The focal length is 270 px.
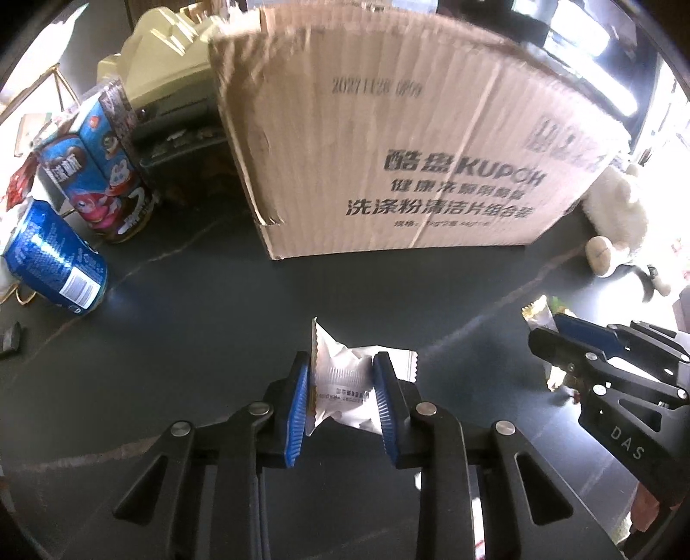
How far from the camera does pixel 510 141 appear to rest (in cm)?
9.3

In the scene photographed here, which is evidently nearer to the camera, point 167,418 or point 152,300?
point 167,418

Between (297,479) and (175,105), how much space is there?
0.964 ft

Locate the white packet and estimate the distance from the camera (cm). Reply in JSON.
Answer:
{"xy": [345, 379], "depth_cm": 11.3}

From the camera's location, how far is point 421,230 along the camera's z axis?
16.9cm

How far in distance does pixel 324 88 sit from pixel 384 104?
0.077 feet

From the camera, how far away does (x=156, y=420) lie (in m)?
0.136

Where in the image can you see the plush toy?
(617, 224)

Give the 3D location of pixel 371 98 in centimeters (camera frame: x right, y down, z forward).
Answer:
(1.1, -7.1, 7.7)

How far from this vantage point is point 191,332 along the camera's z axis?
163mm

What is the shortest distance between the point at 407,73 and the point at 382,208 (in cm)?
8.1

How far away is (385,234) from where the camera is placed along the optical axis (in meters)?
0.169

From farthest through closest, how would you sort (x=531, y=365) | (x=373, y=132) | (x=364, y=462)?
(x=531, y=365) > (x=364, y=462) > (x=373, y=132)

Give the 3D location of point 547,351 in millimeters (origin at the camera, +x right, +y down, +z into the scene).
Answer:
(122, 35, 119)

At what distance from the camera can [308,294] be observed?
178 mm

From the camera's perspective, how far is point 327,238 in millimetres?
166

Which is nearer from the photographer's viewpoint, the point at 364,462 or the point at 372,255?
the point at 364,462

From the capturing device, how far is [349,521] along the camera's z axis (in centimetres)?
11.9

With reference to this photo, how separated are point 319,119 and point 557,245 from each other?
0.899ft
